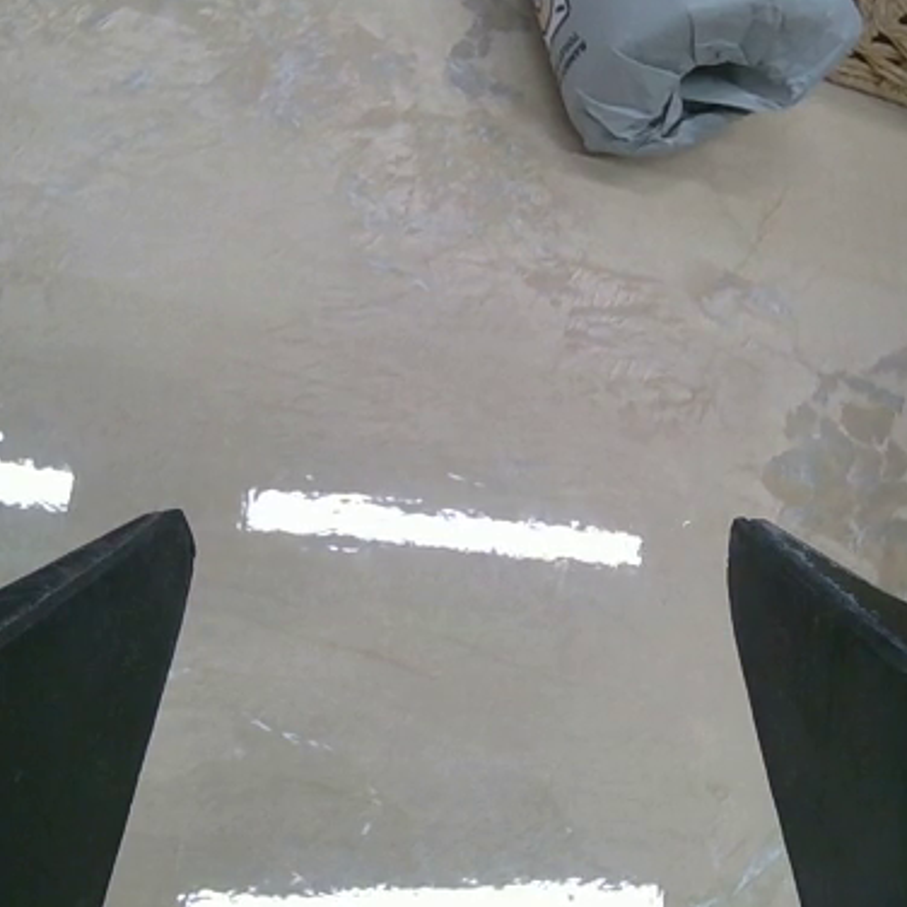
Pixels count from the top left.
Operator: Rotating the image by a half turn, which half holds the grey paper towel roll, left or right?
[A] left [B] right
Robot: [A] left
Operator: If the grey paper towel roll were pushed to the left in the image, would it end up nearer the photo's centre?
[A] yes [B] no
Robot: [A] yes
